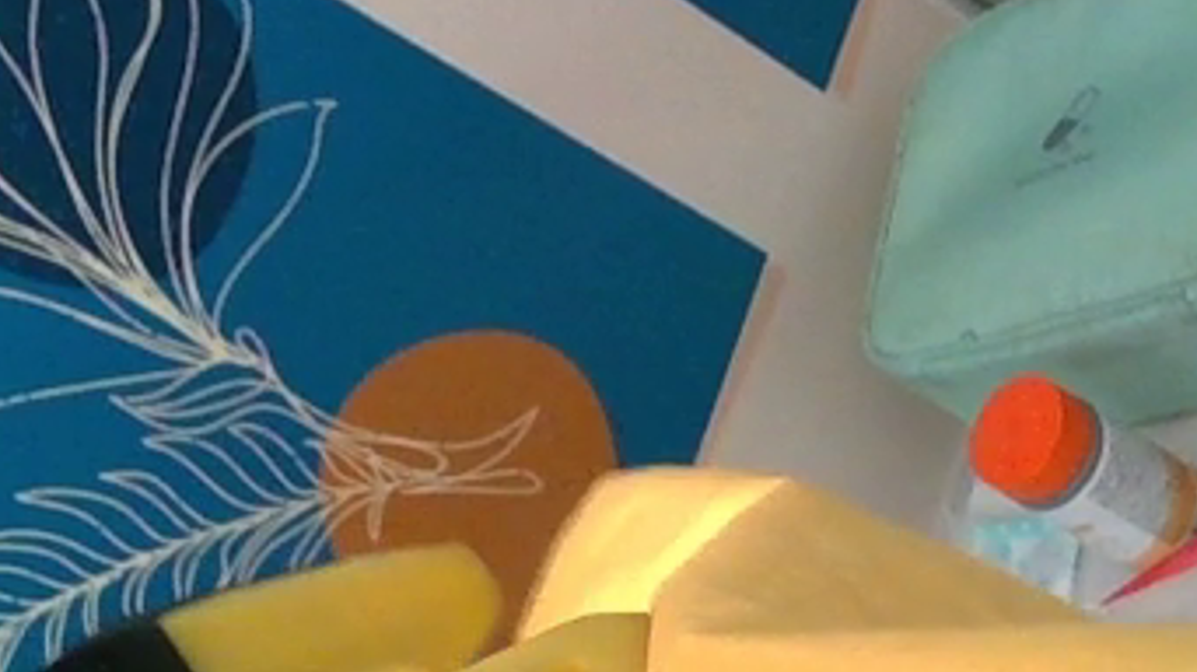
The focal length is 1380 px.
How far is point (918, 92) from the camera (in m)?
0.809
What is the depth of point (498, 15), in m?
0.718
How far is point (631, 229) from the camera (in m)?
0.737
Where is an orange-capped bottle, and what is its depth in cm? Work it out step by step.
Location: (1111, 484)
Endpoints: (1063, 524), (1122, 428)
Apparent size = sqrt((1122 - 1063)**2 + (524 - 428)**2) = 113 px
Physical size ~ 4.7 cm
Depth = focal length * physical size / apparent size = 1380 * 4.7 / 113 = 57.4 cm
